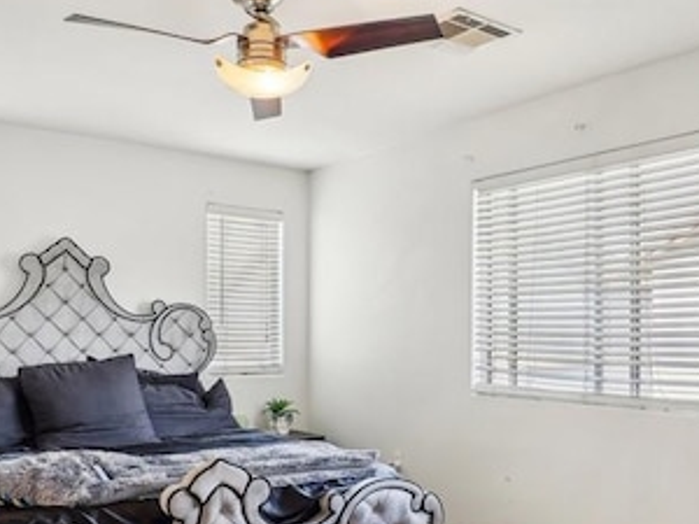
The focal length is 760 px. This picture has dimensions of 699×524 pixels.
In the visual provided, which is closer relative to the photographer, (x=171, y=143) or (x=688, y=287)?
(x=688, y=287)

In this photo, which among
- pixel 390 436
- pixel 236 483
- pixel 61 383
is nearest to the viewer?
pixel 236 483

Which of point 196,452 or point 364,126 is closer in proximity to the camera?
point 196,452

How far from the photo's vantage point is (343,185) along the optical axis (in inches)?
226

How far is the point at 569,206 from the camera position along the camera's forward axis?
13.3ft

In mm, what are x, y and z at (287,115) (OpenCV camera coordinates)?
(-357, -840, 4575)

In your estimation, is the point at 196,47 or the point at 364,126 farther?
the point at 364,126

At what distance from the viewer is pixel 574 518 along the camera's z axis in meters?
3.85

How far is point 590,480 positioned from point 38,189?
3.72 metres

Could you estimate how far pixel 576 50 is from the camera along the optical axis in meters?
3.54

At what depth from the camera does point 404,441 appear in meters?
5.03

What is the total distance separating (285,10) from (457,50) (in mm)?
849

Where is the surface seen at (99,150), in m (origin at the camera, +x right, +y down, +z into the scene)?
(-1.64, -0.72, 5.15)

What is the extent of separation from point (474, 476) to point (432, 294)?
117 centimetres

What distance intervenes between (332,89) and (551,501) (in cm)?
249

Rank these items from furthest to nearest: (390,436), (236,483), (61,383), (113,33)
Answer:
(390,436) > (61,383) > (113,33) > (236,483)

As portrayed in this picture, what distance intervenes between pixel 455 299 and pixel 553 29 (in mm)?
1844

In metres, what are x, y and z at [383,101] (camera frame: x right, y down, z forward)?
(0.19, -0.87, 4.30)

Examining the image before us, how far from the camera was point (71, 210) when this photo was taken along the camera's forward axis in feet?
16.4

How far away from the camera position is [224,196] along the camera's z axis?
568 cm

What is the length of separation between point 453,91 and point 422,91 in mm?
161

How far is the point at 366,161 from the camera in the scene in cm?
554

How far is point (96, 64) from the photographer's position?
3.75 metres
